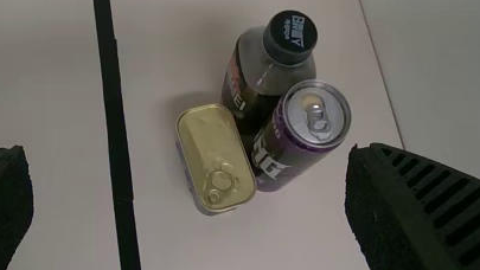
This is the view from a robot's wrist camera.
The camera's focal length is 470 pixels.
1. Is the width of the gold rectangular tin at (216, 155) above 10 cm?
No
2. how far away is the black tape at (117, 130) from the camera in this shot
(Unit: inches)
Around 18.8 in
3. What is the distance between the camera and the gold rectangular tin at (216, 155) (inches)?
Around 17.1 in
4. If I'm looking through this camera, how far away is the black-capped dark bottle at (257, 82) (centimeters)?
Around 38.3 cm
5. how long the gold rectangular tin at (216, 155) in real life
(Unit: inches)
Around 4.0 in
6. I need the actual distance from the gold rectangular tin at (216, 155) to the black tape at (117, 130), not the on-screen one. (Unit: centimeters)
Around 11.2 cm
